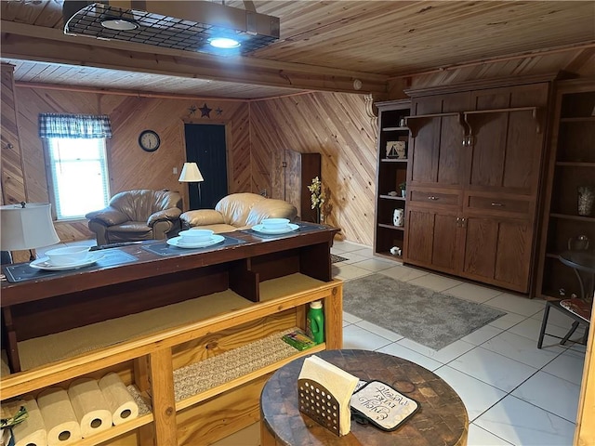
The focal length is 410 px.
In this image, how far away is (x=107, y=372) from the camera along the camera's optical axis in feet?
6.10

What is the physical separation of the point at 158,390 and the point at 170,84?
546 cm

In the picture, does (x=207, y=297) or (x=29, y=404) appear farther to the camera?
(x=207, y=297)

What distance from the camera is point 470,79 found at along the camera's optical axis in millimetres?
4738

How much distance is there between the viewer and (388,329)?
3.50m

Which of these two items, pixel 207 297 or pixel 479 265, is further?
pixel 479 265

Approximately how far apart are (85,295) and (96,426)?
537 millimetres

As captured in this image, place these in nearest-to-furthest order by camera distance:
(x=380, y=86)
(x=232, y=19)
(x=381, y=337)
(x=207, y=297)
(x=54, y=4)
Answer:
(x=232, y=19) < (x=207, y=297) < (x=54, y=4) < (x=381, y=337) < (x=380, y=86)

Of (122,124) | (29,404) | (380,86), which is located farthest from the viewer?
(122,124)

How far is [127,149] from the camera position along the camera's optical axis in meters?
7.20

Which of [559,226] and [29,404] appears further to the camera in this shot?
[559,226]

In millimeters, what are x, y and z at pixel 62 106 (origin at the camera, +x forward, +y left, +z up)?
(6508, 3769, 1873)

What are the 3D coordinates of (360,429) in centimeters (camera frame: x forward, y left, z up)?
(136, -21, -70)

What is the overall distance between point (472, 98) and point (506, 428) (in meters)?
3.27

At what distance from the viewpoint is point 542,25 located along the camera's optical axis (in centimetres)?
324

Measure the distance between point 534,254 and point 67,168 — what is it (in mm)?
6819

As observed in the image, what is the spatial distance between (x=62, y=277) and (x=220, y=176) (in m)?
7.00

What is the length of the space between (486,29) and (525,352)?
8.52 ft

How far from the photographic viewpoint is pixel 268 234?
87.4 inches

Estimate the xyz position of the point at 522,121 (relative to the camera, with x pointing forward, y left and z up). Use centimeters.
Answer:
(397, -220, 100)

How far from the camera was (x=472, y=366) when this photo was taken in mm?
2904

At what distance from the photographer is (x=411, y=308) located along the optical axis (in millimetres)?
3953

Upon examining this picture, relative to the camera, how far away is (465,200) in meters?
4.48
